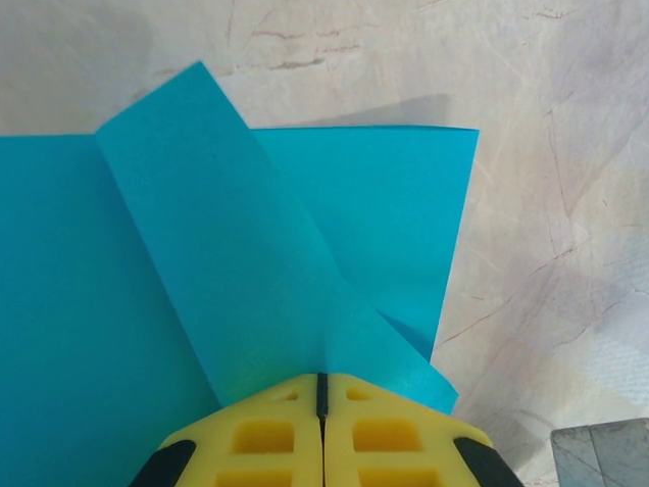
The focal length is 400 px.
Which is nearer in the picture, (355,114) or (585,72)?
(355,114)

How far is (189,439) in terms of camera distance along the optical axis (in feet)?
0.203

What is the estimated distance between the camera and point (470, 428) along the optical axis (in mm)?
65

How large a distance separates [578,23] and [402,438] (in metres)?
0.113

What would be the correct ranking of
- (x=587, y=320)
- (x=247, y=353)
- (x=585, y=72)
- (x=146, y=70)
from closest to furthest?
1. (x=146, y=70)
2. (x=247, y=353)
3. (x=585, y=72)
4. (x=587, y=320)

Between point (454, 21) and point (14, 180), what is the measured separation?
0.083 m

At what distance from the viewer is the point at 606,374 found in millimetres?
217

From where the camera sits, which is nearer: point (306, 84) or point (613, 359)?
point (306, 84)

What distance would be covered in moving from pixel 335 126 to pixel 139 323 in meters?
0.048

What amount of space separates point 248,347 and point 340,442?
2.4 centimetres

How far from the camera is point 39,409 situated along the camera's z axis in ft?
0.199

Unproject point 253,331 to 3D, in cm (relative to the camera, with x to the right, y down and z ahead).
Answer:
(-1.3, 1.6, 7.4)

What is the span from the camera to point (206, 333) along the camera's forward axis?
0.228ft

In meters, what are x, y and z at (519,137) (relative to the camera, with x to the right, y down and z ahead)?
(0.052, -0.028, 0.108)

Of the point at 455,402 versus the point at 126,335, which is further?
the point at 455,402

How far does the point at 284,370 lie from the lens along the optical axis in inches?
3.21

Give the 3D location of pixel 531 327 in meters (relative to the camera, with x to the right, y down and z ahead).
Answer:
(0.076, 0.031, 0.147)

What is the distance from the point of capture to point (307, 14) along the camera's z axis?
65mm

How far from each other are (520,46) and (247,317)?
90mm

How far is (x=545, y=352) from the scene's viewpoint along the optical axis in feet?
0.532

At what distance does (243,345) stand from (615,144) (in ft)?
0.474

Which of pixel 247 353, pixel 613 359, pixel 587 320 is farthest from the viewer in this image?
pixel 613 359

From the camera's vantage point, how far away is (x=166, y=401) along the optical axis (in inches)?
2.83
